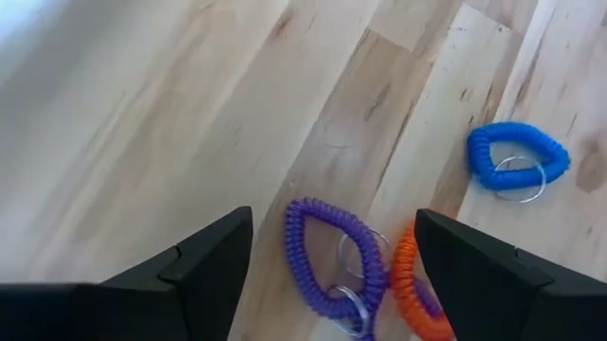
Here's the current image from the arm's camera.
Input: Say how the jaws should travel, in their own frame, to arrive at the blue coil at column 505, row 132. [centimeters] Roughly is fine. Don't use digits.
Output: ten centimetres to the right; two centimetres up; seven centimetres forward
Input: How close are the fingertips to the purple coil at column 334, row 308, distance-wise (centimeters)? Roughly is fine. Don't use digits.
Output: five centimetres
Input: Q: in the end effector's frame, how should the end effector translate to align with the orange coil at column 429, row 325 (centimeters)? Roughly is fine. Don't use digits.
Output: four centimetres to the right; five centimetres down
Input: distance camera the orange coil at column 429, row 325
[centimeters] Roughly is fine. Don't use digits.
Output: thirteen centimetres
